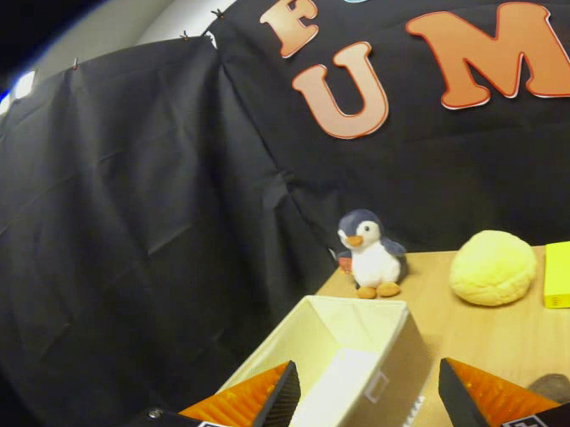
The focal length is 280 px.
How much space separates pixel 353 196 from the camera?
923 mm

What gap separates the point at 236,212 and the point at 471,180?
0.80 m

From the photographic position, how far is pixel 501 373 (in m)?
0.24

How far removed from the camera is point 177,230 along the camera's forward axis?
2.954 feet

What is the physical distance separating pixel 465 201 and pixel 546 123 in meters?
0.33

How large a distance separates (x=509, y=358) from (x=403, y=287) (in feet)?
1.11

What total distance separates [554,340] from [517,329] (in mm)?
73

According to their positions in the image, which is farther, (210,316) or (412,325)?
(210,316)

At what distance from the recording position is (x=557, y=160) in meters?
0.38

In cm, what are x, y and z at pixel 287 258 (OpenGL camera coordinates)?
(0.8, -20.3, -109.1)

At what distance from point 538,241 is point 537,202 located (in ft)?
0.41

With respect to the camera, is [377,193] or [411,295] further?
[377,193]

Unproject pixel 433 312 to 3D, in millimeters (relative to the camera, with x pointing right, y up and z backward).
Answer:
(285, -223, -458)

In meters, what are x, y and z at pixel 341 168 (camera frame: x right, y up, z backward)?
(0.178, 0.173, -0.895)

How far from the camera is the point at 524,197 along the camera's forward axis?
18.76 inches

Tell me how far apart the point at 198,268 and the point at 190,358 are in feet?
1.14

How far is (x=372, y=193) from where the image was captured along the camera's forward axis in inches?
33.36

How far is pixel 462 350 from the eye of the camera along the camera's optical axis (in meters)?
0.33

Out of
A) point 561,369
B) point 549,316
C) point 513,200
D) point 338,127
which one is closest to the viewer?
point 561,369

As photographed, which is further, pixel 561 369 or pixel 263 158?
pixel 263 158

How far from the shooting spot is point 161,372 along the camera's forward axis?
0.70 m

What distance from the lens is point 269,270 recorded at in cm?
107.1

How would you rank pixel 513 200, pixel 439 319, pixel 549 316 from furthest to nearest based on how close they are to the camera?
pixel 513 200
pixel 439 319
pixel 549 316
